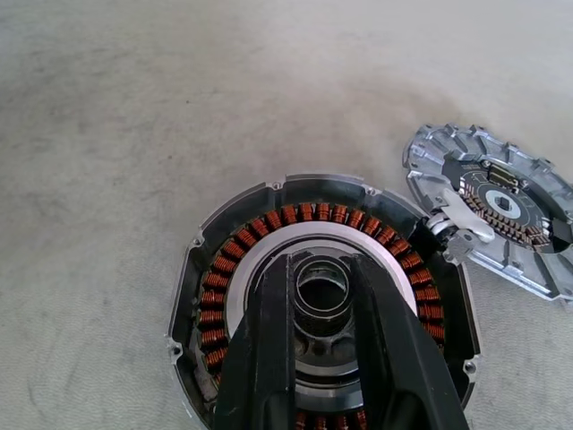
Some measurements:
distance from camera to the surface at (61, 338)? 0.117 metres.
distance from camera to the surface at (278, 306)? 0.074 metres.
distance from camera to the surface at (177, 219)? 0.146 metres.
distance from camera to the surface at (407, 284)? 0.117 metres.
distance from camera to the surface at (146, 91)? 0.190 metres.
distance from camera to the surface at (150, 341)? 0.118 metres.
